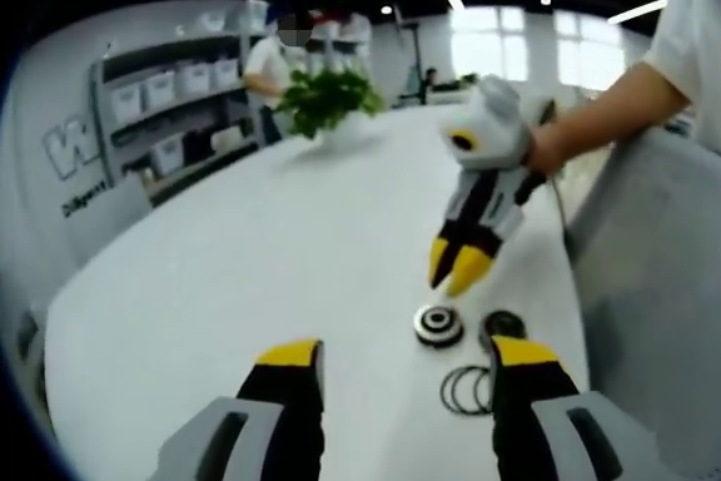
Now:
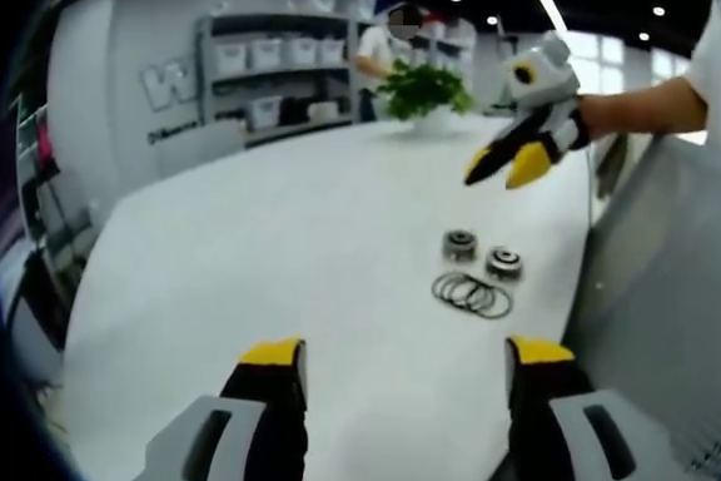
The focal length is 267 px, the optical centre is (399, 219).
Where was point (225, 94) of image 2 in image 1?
[127, 143]
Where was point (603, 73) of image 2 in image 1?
[505, 42]
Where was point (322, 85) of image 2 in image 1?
[221, 111]
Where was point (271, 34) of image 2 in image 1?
[163, 67]
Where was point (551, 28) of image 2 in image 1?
[449, 8]
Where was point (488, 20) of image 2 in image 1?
[382, 10]
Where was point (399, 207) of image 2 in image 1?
[340, 270]
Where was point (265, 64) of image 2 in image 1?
[161, 101]
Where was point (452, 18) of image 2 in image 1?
[345, 14]
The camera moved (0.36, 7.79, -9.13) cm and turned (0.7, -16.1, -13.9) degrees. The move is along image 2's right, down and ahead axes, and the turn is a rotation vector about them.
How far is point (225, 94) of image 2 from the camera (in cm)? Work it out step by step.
In image 1: (127, 143)
Lens distortion: too large to triangulate
Depth by eye ≈ 192.9 cm
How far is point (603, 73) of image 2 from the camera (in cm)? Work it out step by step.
In image 1: (505, 42)
Lens distortion: too large to triangulate
Depth by eye ≈ 315.7 cm
